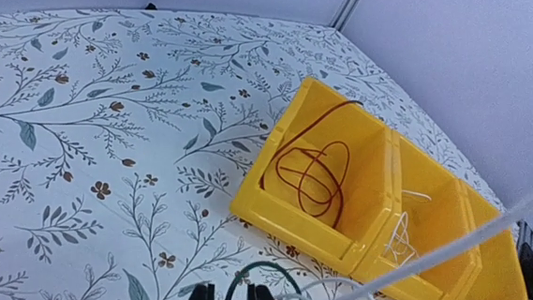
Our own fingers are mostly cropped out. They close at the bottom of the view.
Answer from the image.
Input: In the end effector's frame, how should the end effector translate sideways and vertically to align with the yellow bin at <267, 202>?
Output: Right: 28 millimeters / down: 68 millimeters
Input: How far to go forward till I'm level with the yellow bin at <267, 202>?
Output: 138 millimeters
